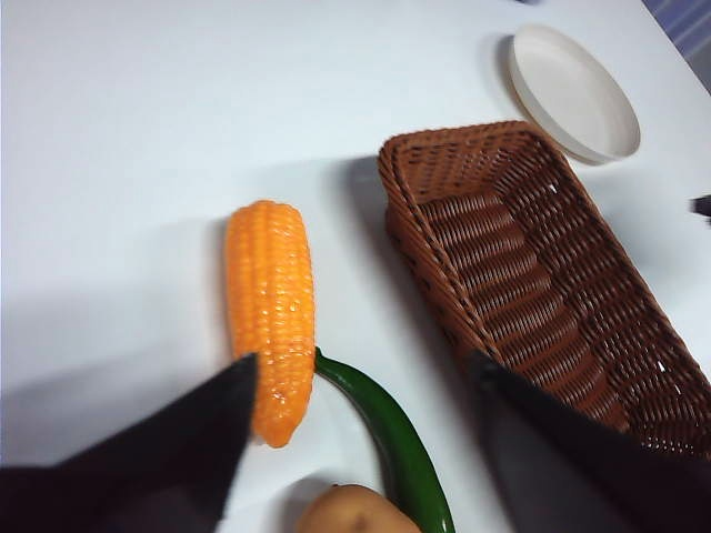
> How far does the arm still need to advance before the fingertips are even with the basket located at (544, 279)? Answer in a sentence.
Along the tool axis, the basket sits beyond the tool tip by 10.7 in.
> Would you say the basket is left or right of the gripper? Answer in a sentence.
The basket lies to the gripper's right.
> What's the camera depth reading for the corn? Answer in a sentence.
From the lens, the corn is about 10.0 in away.
> Horizontal alignment with the corn requires moving which way, left or right? Answer in a sentence.
To bring the tool in line with the corn, nudge it left.
